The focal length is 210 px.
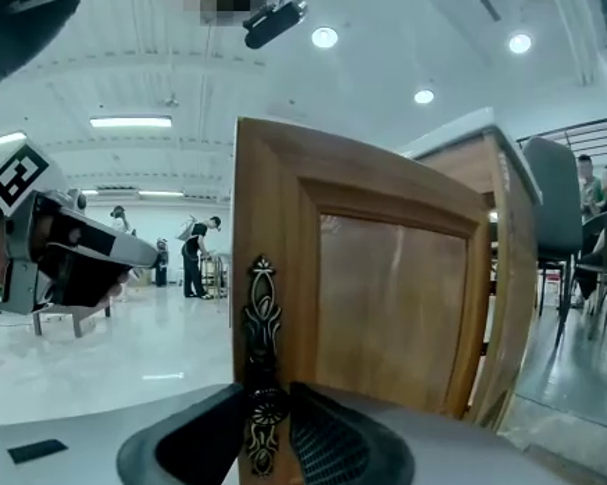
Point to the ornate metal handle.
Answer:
[263,359]

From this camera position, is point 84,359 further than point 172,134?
No

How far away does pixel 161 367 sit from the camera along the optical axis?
0.90m

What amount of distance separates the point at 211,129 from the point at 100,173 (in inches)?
121.16

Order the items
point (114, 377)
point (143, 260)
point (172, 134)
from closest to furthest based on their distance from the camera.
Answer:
1. point (143, 260)
2. point (114, 377)
3. point (172, 134)

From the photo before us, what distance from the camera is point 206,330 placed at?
1.66 m

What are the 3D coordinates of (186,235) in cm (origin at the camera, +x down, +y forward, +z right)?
(-17.1, 334.6, -202.3)

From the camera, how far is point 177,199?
4956 millimetres

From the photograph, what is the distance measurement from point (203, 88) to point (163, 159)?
219.6 cm

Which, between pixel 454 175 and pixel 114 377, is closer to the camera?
pixel 454 175

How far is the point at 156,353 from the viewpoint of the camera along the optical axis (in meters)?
1.06

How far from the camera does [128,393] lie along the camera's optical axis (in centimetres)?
60.3

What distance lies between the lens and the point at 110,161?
3.28 meters

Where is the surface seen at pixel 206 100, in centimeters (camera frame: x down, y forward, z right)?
(-205.3, 255.2, -128.2)

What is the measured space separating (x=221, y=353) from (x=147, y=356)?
50.3cm

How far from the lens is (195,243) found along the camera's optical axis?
337.0cm

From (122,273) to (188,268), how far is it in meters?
3.68

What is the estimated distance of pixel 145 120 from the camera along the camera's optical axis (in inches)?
86.38
